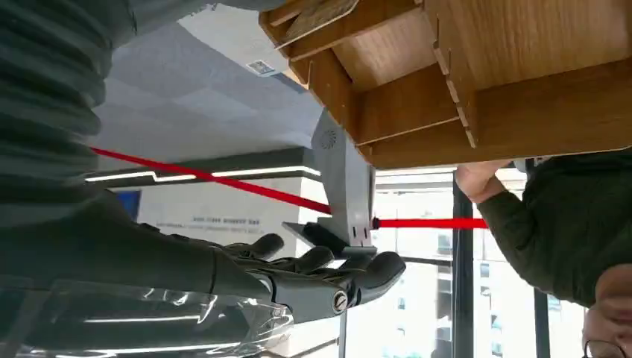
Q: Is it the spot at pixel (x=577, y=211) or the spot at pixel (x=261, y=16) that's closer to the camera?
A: the spot at pixel (x=261, y=16)
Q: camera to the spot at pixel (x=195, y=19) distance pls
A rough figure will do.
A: 0.27 m
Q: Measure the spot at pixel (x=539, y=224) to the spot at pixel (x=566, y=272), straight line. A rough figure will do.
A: 0.12 m
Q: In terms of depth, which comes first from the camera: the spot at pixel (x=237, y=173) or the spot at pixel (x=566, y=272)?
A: the spot at pixel (x=566, y=272)
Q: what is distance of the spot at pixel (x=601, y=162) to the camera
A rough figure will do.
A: 0.68 m
